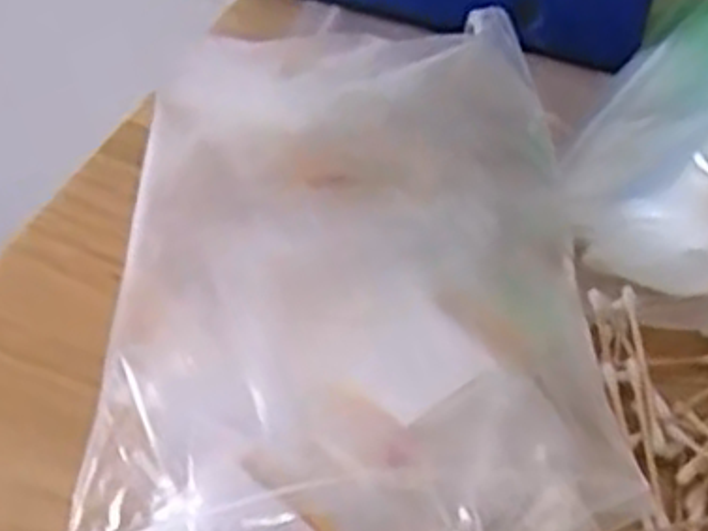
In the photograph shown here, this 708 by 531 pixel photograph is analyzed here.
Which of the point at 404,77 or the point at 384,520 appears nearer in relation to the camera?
the point at 384,520

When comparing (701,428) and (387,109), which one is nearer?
(701,428)

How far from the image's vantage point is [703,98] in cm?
52.6

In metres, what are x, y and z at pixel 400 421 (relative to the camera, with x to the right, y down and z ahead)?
(0.015, 0.049, 0.377)

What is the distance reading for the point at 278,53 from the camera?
50.5 cm

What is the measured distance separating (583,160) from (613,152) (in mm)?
13

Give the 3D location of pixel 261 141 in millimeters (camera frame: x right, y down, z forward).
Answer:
(-35, -46, 457)

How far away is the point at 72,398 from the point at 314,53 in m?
0.181

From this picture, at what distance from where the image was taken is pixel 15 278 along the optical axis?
18.17 inches

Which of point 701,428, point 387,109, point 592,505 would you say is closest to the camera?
point 592,505

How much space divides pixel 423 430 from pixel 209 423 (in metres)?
0.069

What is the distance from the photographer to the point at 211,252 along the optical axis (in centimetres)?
42.5

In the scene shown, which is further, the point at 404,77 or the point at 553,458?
the point at 404,77

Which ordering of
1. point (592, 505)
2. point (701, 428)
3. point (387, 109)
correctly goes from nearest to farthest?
point (592, 505), point (701, 428), point (387, 109)

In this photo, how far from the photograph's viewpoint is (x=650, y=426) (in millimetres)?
430

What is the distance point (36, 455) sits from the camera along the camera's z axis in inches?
15.87

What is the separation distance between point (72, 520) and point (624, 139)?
280mm

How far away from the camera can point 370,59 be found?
0.507 m

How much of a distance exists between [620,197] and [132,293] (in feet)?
0.649

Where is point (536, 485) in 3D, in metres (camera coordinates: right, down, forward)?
(0.056, 0.067, 0.369)

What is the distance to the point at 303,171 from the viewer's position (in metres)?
0.449

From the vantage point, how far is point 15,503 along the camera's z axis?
1.280 ft

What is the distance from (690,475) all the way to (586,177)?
0.144 m
